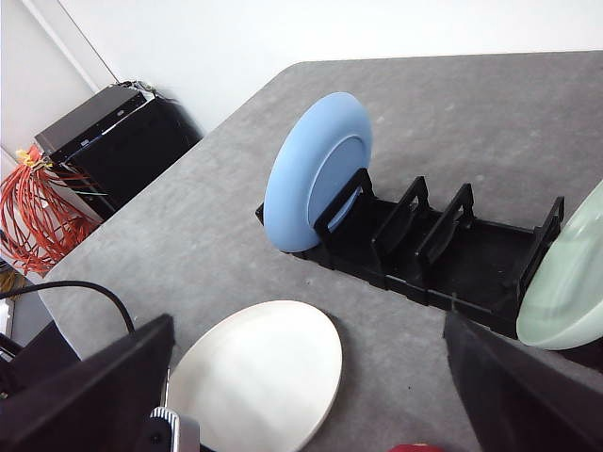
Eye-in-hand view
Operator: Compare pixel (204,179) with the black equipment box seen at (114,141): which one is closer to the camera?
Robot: pixel (204,179)
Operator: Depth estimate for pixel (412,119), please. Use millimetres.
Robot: 699 mm
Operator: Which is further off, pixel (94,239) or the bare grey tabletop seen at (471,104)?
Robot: pixel (94,239)
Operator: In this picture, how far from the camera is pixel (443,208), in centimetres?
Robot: 53.2 cm
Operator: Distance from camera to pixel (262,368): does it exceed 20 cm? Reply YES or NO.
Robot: YES
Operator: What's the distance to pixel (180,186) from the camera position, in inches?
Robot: 34.0 in
